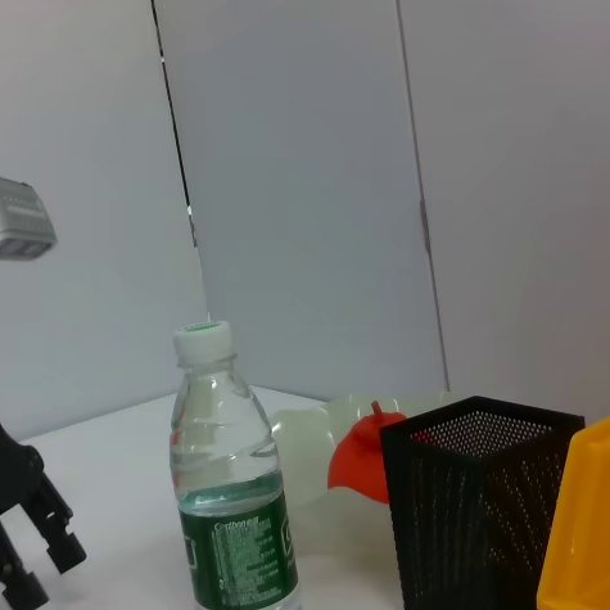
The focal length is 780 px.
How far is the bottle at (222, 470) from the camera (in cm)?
41.9
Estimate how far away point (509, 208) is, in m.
0.607
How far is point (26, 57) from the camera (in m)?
0.916
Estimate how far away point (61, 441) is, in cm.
89.9
